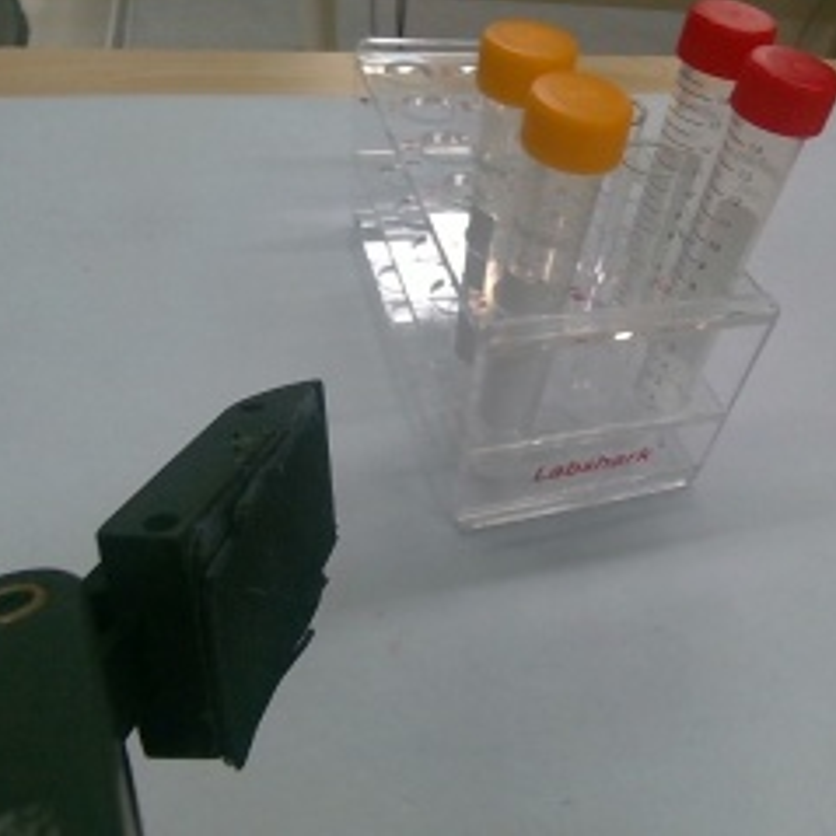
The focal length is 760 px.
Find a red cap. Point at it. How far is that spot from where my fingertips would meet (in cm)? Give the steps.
Where the fingertips would meet: at (595, 430), depth: about 11.2 cm
Red cap: at (788, 85), depth: about 15.3 cm
Ahead = object depth - fingertip depth = 15.3 - 11.2 = 4.1 cm
Right of the fingertips: about 4.3 cm
Down from the fingertips: about -6.9 cm
Total distance = sqrt(ahead^2 + right^2 + down^2) = sqrt(4.1^2 + 4.3^2 + (-6.9)^2) = 9.1 cm
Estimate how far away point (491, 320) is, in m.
0.172
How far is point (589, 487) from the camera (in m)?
0.223
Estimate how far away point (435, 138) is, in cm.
22.8
